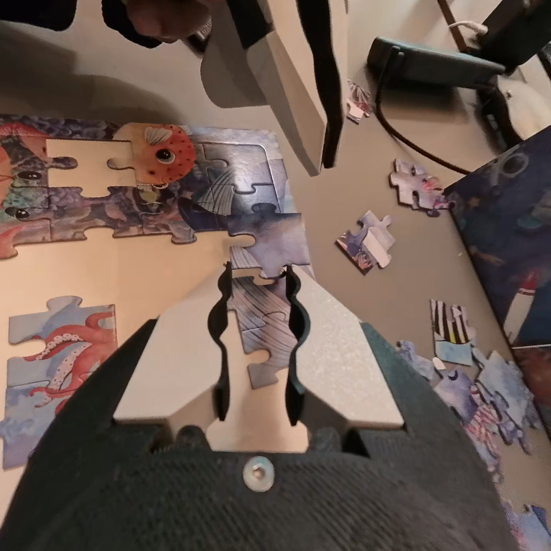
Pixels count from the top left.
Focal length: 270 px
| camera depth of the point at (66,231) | 14.4 cm |
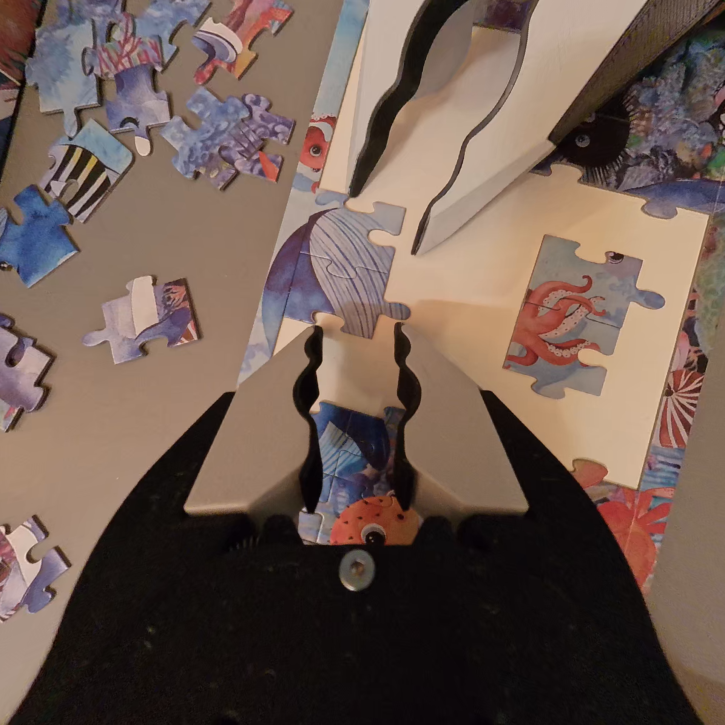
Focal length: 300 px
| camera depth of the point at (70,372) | 16.3 cm |
